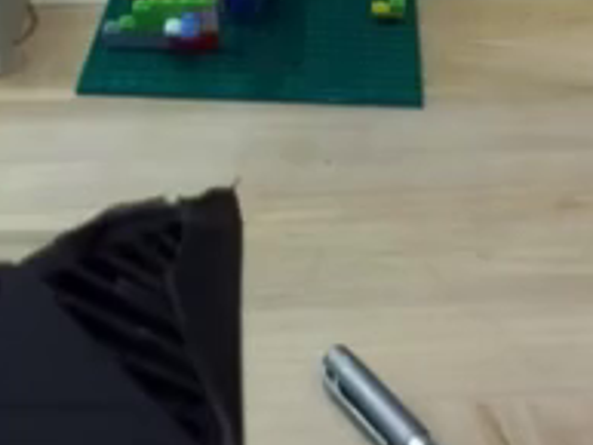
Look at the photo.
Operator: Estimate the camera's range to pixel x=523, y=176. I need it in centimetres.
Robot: 47.4
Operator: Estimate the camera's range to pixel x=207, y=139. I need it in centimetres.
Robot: 49.0
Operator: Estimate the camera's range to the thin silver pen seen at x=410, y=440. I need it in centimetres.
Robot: 35.8
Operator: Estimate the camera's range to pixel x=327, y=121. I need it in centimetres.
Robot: 50.1
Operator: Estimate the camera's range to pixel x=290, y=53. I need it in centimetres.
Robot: 53.6
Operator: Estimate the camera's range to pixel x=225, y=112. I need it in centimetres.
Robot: 50.7
